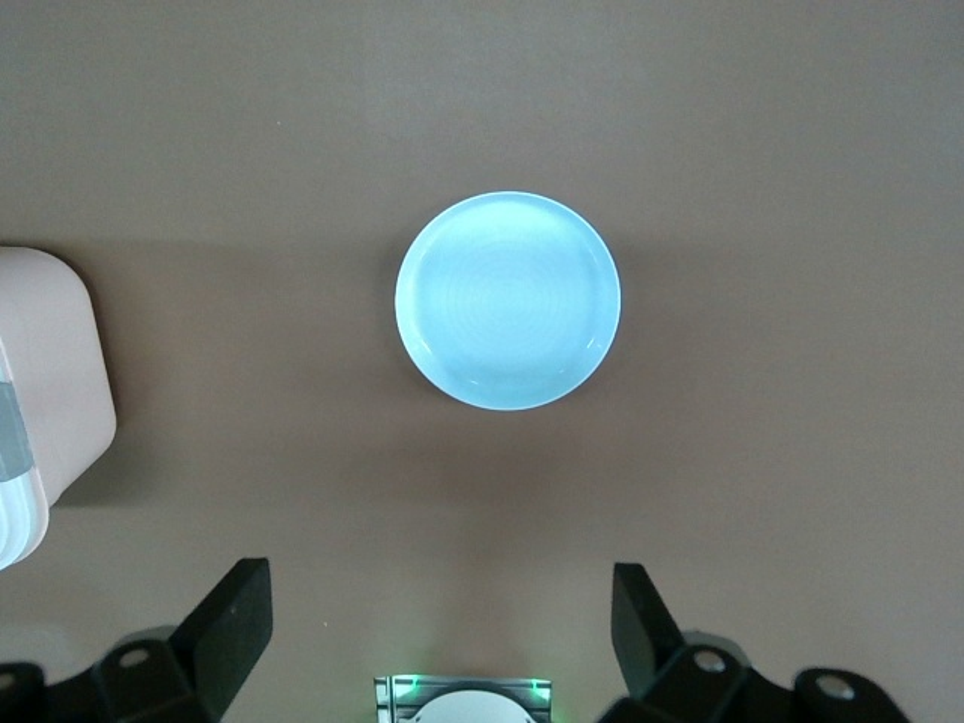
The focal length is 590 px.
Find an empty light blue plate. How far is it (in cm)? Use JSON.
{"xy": [508, 298], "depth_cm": 49.1}
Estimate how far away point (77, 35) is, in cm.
42.9
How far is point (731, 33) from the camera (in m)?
0.424
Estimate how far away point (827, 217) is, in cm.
46.9
